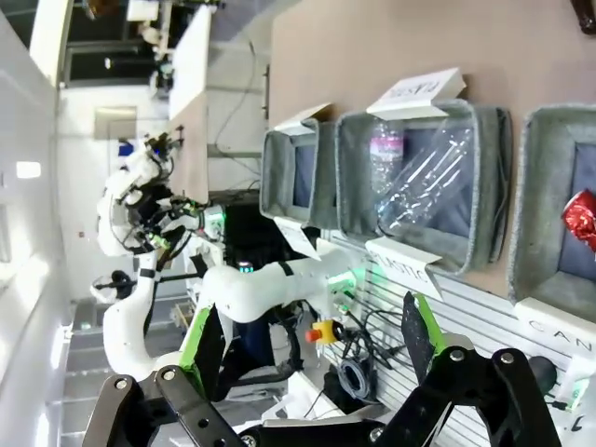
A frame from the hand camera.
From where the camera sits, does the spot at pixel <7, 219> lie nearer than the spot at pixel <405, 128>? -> no
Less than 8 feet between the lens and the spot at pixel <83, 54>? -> no
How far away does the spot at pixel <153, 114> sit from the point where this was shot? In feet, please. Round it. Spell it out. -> sixteen feet
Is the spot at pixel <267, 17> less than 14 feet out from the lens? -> yes
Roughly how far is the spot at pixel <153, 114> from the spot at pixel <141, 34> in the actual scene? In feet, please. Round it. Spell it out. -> five feet
